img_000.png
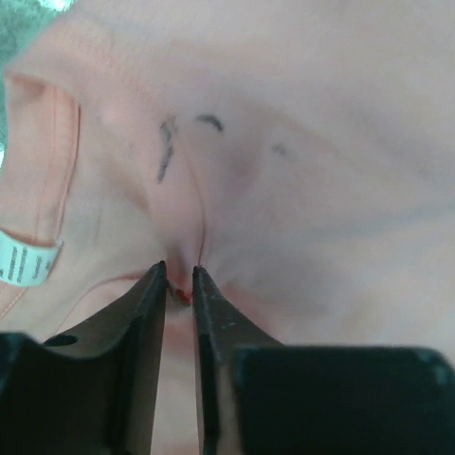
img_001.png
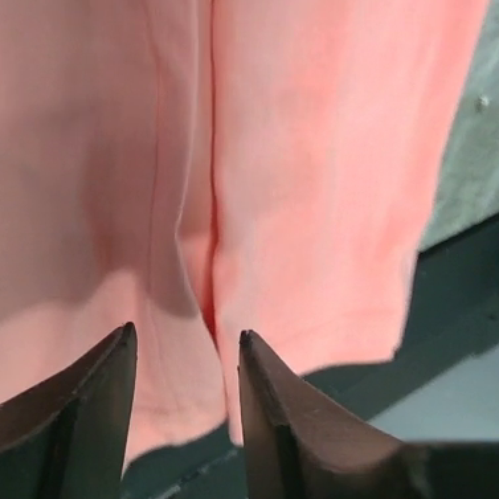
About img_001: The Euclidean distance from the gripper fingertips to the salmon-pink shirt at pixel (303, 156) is 91 mm.
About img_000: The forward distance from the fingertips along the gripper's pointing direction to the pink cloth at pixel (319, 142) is 57 mm.
